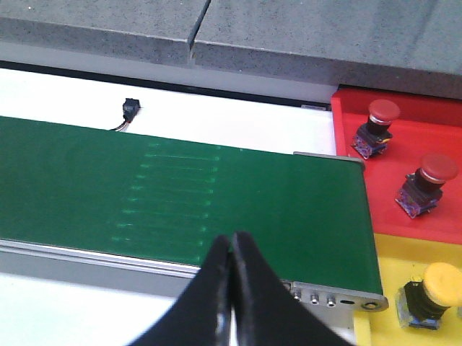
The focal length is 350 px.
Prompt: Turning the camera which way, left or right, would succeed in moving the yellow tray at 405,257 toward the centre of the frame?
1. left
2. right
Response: 2. right

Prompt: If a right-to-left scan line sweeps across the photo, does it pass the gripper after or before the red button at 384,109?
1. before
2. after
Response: 2. after

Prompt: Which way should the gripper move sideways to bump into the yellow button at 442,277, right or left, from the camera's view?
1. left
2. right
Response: 2. right

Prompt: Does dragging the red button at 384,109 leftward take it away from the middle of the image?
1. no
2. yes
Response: 1. no

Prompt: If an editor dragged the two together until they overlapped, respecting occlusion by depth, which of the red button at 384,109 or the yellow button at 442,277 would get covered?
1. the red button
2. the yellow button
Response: 1. the red button

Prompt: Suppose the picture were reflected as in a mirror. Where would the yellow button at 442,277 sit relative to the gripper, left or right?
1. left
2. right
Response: 1. left

